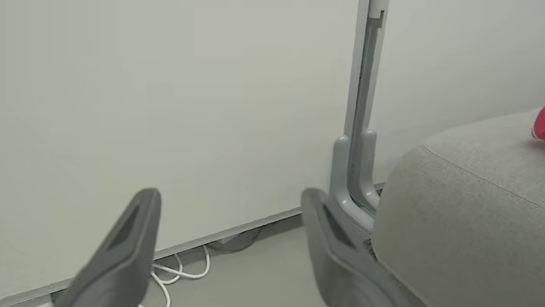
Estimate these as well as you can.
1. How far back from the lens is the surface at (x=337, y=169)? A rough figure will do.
0.90 m
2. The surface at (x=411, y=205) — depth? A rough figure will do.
0.59 m
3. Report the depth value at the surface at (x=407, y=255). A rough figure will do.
0.61 m
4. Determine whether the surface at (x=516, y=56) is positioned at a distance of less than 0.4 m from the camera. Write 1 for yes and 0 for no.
0
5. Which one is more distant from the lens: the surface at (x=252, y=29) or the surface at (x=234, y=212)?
the surface at (x=234, y=212)
